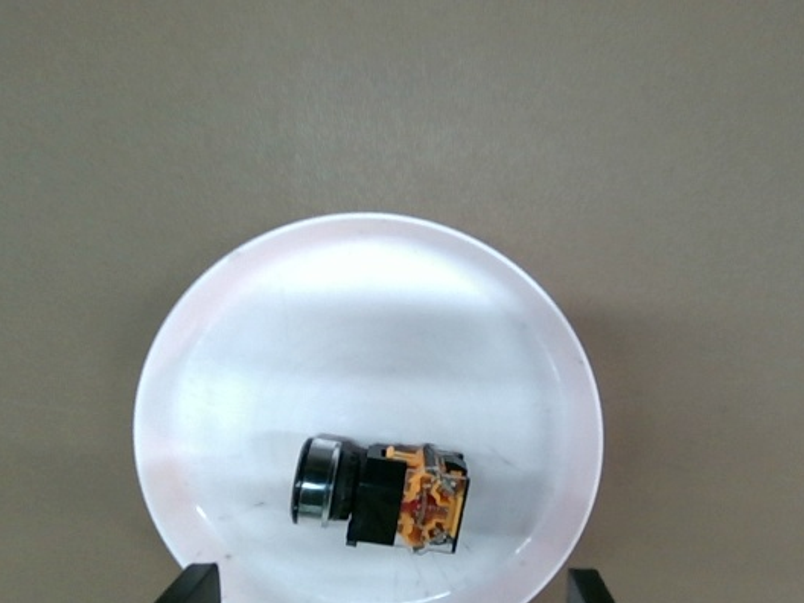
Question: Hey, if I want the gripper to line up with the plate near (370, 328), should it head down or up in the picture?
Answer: Up

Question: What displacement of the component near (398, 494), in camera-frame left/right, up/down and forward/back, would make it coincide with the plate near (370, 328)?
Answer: Left 0.5 inches, up 2.5 inches, forward 0.6 inches

